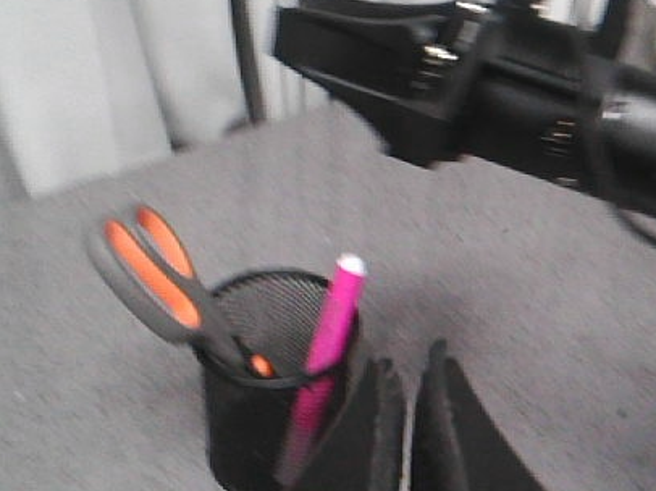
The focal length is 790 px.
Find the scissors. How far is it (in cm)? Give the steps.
Position in the image: (138, 252)
Opposite edges: (111, 217), (217, 362)
Size in pixels = sqrt((217 - 111)^2 + (362 - 217)^2) = 180 px
Real size: about 8.7 cm
Depth = focal length * real size / size in pixels = 790 * 8.7 / 180 = 38.2 cm
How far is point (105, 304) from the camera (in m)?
0.549
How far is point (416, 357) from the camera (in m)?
0.537
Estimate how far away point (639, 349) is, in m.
0.564
